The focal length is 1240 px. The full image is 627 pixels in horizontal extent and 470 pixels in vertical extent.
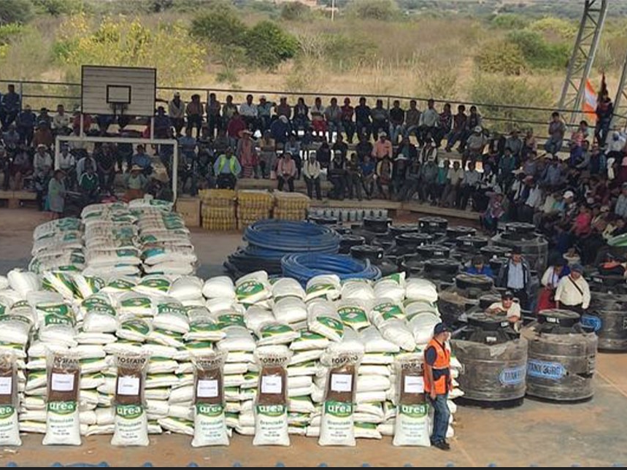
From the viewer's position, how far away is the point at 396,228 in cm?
2058

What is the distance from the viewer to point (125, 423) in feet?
40.1

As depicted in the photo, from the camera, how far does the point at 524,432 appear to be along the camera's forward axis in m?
13.3

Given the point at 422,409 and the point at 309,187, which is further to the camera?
the point at 309,187

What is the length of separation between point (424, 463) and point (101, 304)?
12.5ft

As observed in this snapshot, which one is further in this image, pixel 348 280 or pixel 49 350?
pixel 348 280

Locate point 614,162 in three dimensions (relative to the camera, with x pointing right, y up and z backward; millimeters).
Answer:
(5937, 1434, -24493)

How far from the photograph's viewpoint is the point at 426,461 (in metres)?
12.3

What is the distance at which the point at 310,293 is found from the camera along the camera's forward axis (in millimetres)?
14516

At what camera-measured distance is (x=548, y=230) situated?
23.0 m

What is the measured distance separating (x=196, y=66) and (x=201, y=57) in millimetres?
5563

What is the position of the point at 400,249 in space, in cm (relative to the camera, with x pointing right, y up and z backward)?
(134, -23, -1919)

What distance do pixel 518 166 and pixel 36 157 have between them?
10.5 metres

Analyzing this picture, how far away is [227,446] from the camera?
12.4 metres

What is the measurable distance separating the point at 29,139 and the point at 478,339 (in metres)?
16.8

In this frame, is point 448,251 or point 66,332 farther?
point 448,251

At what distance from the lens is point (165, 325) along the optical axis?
12689 mm

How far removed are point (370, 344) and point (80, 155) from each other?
15.9 m

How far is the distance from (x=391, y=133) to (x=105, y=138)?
6.78m

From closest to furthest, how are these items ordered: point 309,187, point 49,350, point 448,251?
point 49,350 < point 448,251 < point 309,187

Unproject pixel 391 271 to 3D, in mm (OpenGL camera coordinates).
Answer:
(1123, -530, -17842)

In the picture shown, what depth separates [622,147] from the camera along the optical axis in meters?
25.8

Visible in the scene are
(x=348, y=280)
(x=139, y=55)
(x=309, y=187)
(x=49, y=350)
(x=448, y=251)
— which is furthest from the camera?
(x=139, y=55)
